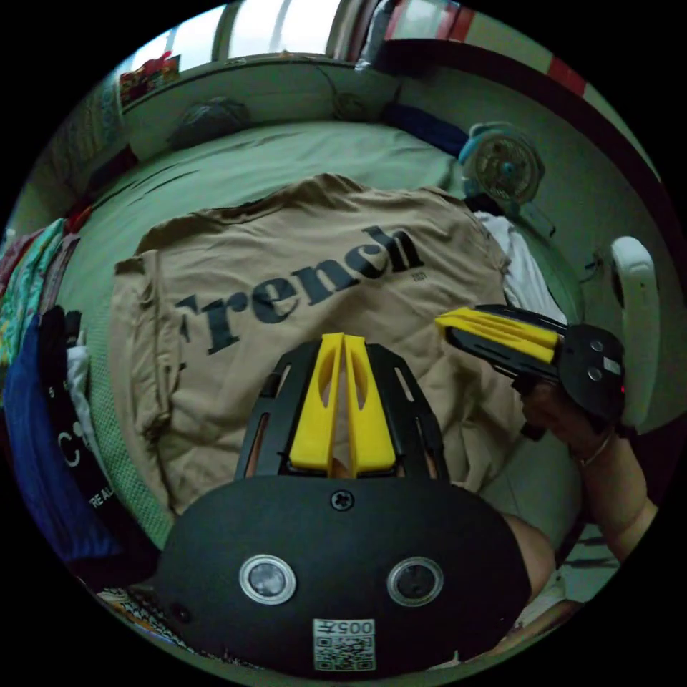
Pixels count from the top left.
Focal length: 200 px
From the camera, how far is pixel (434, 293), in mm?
370 millimeters
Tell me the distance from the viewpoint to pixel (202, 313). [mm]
282 millimeters
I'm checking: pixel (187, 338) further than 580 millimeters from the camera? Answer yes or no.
No
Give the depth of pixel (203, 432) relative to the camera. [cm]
22.8 centimeters
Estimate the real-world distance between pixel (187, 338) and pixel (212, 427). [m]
0.148 meters
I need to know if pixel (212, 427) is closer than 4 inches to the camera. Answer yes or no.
No
